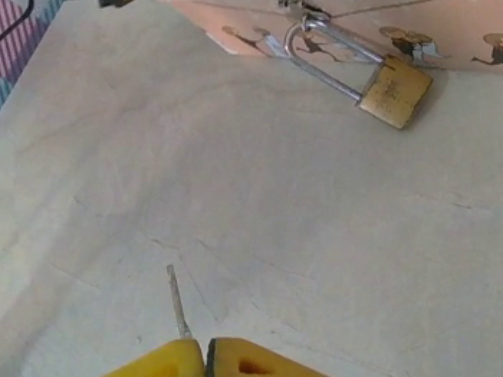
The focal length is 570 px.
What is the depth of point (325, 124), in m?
0.32
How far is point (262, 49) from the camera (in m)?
0.36
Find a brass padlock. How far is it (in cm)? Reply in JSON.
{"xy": [397, 87], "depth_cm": 27.6}
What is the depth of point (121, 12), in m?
0.53
